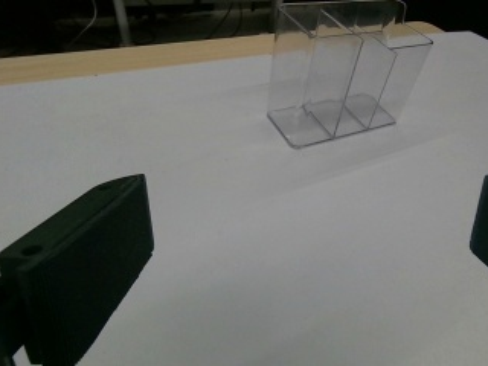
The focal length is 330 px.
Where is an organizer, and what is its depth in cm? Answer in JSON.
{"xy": [349, 57], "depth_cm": 25.2}
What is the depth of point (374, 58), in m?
0.264
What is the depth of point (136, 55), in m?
0.409
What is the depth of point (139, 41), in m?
1.640
